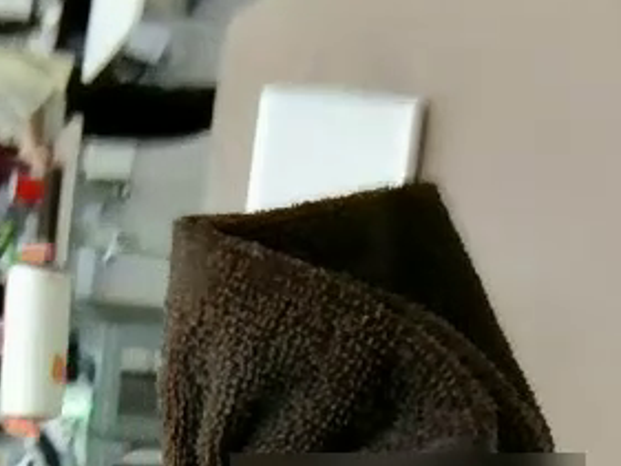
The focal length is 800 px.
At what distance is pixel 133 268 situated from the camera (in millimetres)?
2728

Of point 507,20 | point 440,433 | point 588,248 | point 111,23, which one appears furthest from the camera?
point 111,23

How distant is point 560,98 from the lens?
0.419 metres

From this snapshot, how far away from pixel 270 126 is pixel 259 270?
1.484ft

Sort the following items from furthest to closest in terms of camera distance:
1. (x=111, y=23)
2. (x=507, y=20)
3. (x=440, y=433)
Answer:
(x=111, y=23) > (x=507, y=20) > (x=440, y=433)

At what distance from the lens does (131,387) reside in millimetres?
2151

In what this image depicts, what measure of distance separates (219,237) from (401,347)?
33mm

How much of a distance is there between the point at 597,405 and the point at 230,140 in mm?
618

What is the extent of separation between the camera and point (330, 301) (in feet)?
0.384

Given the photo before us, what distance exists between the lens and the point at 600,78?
1.283ft

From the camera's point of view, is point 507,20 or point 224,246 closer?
point 224,246

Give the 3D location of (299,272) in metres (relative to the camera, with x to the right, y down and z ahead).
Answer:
(-0.002, 0.006, 0.119)

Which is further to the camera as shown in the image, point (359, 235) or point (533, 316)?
point (533, 316)

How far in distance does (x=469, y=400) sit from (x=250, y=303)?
0.035 metres

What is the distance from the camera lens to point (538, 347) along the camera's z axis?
0.408 m

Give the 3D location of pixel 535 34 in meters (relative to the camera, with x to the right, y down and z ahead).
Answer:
(0.130, -0.116, 0.444)

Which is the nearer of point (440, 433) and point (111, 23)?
point (440, 433)

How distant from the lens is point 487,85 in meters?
0.481

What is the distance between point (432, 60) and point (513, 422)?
456 millimetres

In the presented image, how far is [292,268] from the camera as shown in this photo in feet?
0.391

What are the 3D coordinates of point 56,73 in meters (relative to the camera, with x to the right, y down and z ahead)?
(-0.750, -0.495, 2.316)

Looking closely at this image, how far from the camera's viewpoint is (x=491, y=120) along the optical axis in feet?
1.559
